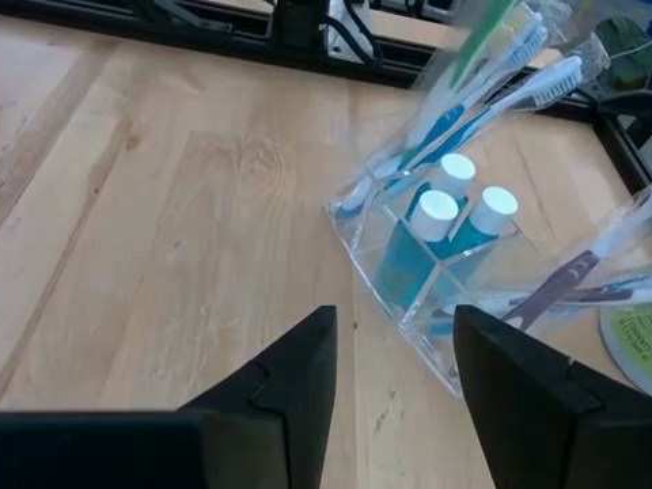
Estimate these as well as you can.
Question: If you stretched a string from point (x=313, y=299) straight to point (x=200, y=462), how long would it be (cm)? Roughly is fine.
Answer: about 26 cm

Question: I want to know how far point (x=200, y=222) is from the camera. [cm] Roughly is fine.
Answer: about 33 cm

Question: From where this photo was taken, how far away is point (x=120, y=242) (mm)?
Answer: about 303 mm

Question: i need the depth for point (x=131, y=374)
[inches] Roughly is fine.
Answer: about 10 in

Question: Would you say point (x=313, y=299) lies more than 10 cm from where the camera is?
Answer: yes

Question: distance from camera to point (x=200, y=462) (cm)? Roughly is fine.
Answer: about 4 cm

